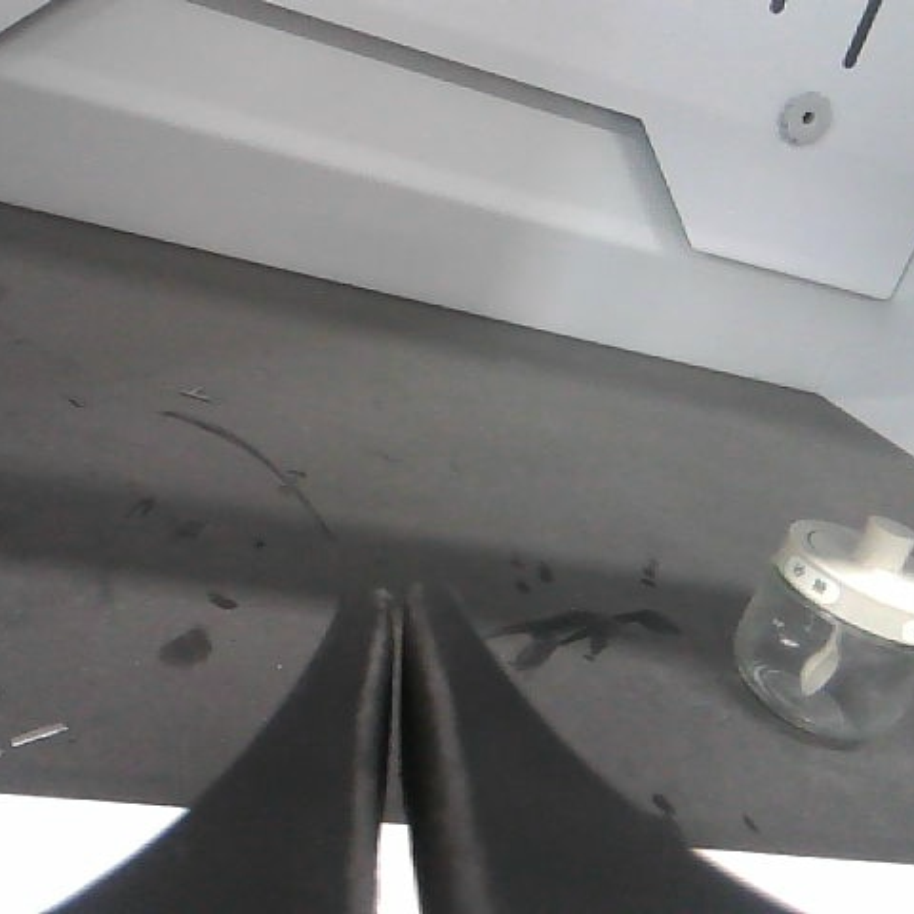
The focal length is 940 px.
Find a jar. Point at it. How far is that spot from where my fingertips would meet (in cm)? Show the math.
Where the fingertips would meet: at (402, 650), depth ≈ 12.0 cm
Jar: at (848, 619), depth ≈ 42.2 cm
Forward = object depth − fingertip depth = 42.2 − 12.0 = 30.2 cm
Right of the fingertips ≈ 19.9 cm
Down from the fingertips ≈ 6.1 cm
Straight-line distance = √(forward² + right² + down²) = √(30.2² + 19.9² + 6.1²) = 36.7 cm
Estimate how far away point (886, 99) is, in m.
0.995
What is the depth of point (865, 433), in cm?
105.7
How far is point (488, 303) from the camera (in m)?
1.044
